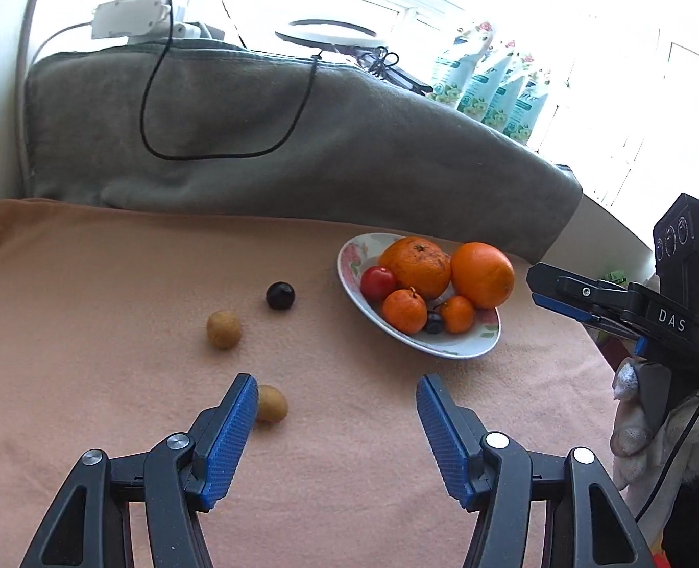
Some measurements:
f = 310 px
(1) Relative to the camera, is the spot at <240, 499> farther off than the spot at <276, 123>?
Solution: no
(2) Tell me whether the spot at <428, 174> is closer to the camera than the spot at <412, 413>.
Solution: no
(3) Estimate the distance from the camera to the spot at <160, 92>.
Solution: 21.4 cm
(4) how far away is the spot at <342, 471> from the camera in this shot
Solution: 16.9 cm
